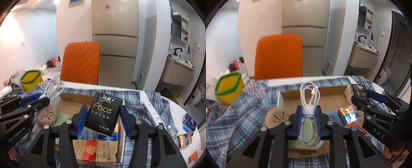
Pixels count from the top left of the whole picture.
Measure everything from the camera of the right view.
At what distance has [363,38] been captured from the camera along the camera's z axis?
4.003 ft

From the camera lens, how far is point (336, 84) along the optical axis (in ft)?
1.121

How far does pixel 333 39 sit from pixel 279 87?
121.9cm

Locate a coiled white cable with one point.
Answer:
[310,95]

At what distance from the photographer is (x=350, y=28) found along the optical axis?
76.8 centimetres

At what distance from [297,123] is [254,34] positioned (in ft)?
5.106

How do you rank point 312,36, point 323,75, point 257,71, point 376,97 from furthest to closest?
point 323,75 → point 312,36 → point 257,71 → point 376,97

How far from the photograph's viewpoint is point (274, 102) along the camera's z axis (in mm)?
241

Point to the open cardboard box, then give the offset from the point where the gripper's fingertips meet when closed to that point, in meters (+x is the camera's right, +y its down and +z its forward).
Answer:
(334, 95), offset (0.096, -0.003, 0.152)

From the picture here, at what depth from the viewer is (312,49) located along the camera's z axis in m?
0.869

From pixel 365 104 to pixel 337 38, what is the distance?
3.872ft

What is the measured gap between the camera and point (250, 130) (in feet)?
0.441

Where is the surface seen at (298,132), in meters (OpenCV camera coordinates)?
(-0.011, 0.046, 0.072)

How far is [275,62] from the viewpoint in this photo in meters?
0.467

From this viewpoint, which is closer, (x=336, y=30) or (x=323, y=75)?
(x=336, y=30)

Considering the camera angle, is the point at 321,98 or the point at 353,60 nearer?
the point at 321,98

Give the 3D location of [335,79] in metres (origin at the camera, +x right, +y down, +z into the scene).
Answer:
(0.128, -0.036, 0.367)

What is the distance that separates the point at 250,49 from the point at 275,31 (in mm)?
583

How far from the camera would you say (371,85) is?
32.0 centimetres
